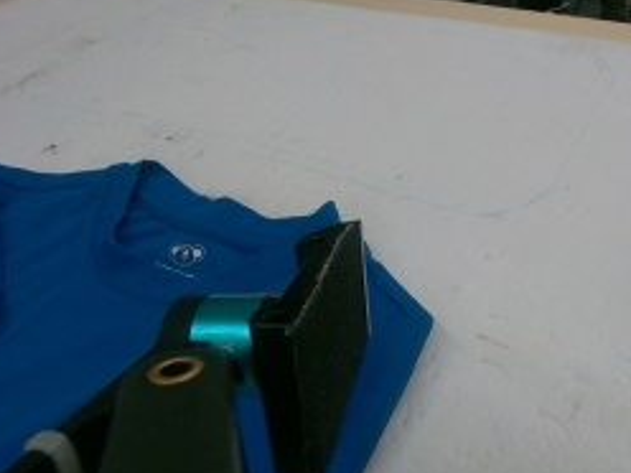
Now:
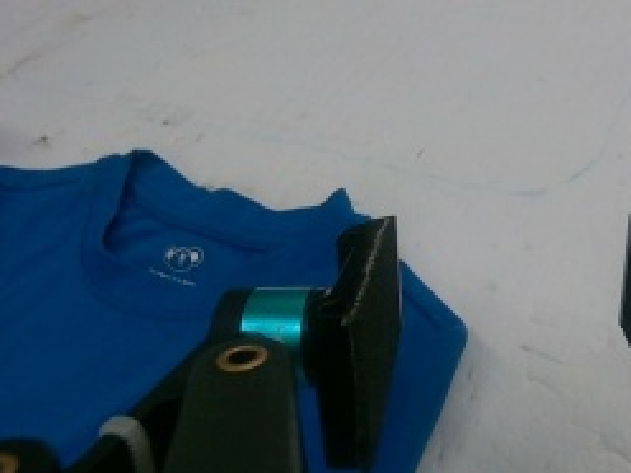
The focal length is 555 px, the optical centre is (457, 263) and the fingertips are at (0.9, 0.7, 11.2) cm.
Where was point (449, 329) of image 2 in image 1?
[417, 319]
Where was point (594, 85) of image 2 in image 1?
[551, 128]
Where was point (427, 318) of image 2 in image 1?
[399, 310]
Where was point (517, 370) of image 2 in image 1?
[474, 354]
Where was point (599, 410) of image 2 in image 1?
[538, 386]
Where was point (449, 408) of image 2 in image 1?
[414, 381]
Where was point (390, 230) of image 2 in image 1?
[353, 235]
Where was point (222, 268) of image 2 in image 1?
[221, 264]
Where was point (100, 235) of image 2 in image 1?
[110, 231]
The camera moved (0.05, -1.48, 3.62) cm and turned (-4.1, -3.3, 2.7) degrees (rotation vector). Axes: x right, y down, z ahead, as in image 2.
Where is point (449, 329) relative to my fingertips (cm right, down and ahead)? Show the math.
Same point in image 1: (417, 319)
Lens distortion: small
Corrected for the turn = (417, 319) rotated by (4.1, 3.3, -2.7) degrees = (451, 280)
Parallax in y = 280 - 329 = -49 px
Pixels from centre = 280 - 263 = 17 px
Depth = (focal length * move down - pixels from centre * move ahead) / parallax = (555 * (-1.48) - 17 * 3.62) / (-49) = (-821.4 - 61.54) / (-49) = -882.94 / (-49) = 18.0 cm
Right of the camera = (x - centre x) * depth / focal length = (449 - 457) * 18.0 / 555 = -0.3 cm
Down from the camera = (y - centre y) * depth / focal length = (329 - 263) * 18.0 / 555 = 2.1 cm
From the fingertips = (right, down, depth) - fingertips = (-0.3, 2.1, 18.0) - (0.9, 0.7, 11.2) = (-1.2, 1.4, 6.8) cm
Would the fingertips close on that exact spot? no
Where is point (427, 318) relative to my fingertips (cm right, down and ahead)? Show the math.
Same point in image 1: (399, 310)
Lens distortion: small
Corrected for the turn = (399, 310) rotated by (4.1, 3.3, -2.7) degrees = (433, 272)
Parallax in y = 272 - 318 = -46 px
Pixels from centre = 272 - 263 = 9 px
Depth = (focal length * move down - pixels from centre * move ahead) / parallax = (555 * (-1.48) - 9 * 3.62) / (-46) = (-821.4 - 32.58) / (-46) = -853.98 / (-46) = 18.6 cm
Right of the camera = (x - centre x) * depth / focal length = (427 - 457) * 18.6 / 555 = -1.0 cm
Down from the camera = (y - centre y) * depth / focal length = (318 - 263) * 18.6 / 555 = 1.8 cm
From the fingertips = (right, down, depth) - fingertips = (-1.0, 1.8, 18.6) - (0.9, 0.7, 11.2) = (-1.9, 1.1, 7.4) cm
Would the fingertips close on that exact spot? no
